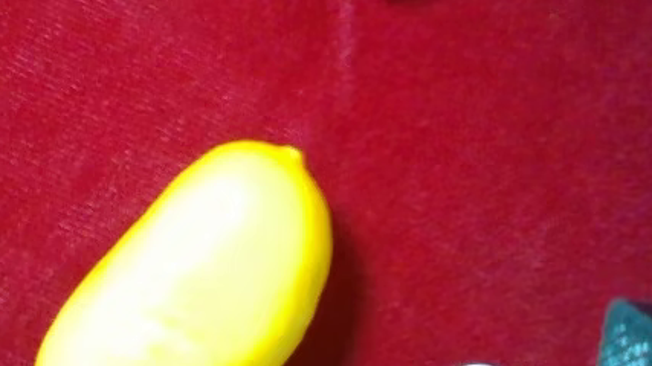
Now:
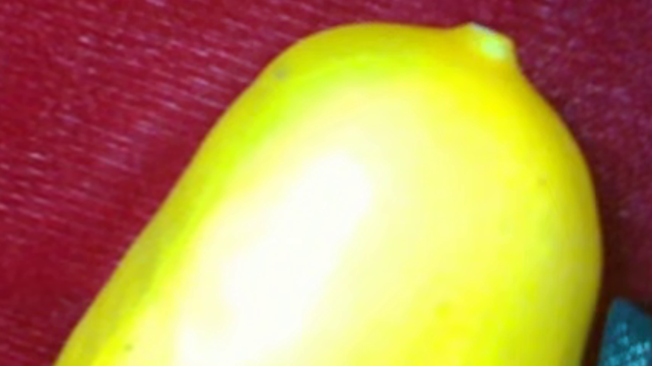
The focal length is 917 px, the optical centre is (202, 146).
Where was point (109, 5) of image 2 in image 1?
[142, 137]
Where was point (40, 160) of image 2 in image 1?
[93, 206]
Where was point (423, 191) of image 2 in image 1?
[254, 195]
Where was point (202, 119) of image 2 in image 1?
hidden
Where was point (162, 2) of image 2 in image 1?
[167, 140]
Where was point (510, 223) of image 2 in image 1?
[287, 216]
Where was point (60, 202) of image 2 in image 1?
[98, 229]
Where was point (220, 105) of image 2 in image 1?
hidden
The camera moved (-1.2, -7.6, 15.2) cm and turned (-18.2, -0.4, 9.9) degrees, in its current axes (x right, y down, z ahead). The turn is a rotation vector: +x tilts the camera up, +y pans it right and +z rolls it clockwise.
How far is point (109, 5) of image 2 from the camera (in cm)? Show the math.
In image 1: (142, 137)
Lens distortion: small
Corrected for the turn = (142, 137) rotated by (18.2, 0.4, -9.9) degrees = (118, -153)
Parallax in y = -153 − 5 = -158 px
Pixels from centre = -153 − 146 = -299 px
Depth = (focal length × move down − pixels from centre × move ahead) ÷ parallax = (917 × (-7.6) − (-299) × 15.2) ÷ (-158) = (-6969.2 − (-4544.8)) ÷ (-158) = -2424.4 ÷ (-158) = 15.3 cm
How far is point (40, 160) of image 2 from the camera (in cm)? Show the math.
In image 1: (93, 206)
Lens distortion: small
Corrected for the turn = (93, 206) rotated by (18.2, 0.4, -9.9) degrees = (83, -71)
Parallax in y = -71 − 160 = -231 px
Pixels from centre = -71 − 146 = -217 px
Depth = (focal length × move down − pixels from centre × move ahead) ÷ parallax = (917 × (-7.6) − (-217) × 15.2) ÷ (-231) = (-6969.2 − (-3298.4)) ÷ (-231) = -3670.8 ÷ (-231) = 15.9 cm
